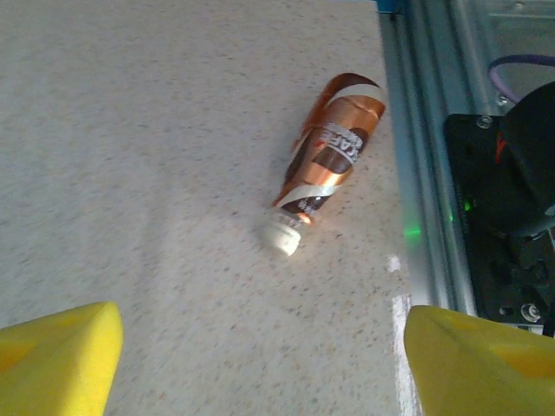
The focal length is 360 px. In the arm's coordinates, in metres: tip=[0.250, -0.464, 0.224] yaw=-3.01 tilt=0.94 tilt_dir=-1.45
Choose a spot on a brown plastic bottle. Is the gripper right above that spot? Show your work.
Brown plastic bottle: at (344, 117)
Spot straight below the gripper: (259, 358)
Gap right in the picture ≈ 0.068 m
Gap up in the picture ≈ 0.179 m
Picture right, in the arm's axes = (cos(yaw), sin(yaw)) = (cos(-3.01), sin(-3.01)) = (-0.991, -0.131)
Picture up, in the arm's axes = (-sin(yaw), cos(yaw)) = (0.131, -0.991)
Move = gap right × picture right + gap up × picture up = 0.068 × (-0.991, -0.131) + 0.179 × (0.131, -0.991) = (-0.044, -0.186) m
Goal = tip + move = (0.250, -0.464) + (-0.044, -0.186) = (0.206, -0.650) m
Length of the move = √((-0.044)² + (-0.186)²) = 0.191 m
Lined up (within 0.02 m)? 0.191 ≥ 0.02, so no
